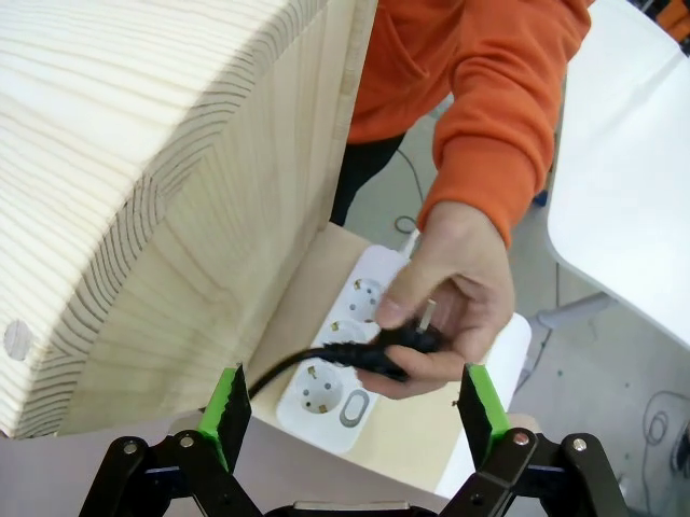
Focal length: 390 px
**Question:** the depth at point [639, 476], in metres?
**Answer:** 1.239 metres.

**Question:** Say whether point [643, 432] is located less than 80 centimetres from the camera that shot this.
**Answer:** No.

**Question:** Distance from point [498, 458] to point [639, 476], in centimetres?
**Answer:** 197.7 centimetres.

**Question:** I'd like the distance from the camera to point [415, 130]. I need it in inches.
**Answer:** 61.6 inches.

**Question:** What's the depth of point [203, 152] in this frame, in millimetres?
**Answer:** 91 millimetres.

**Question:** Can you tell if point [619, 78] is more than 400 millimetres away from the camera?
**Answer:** Yes.

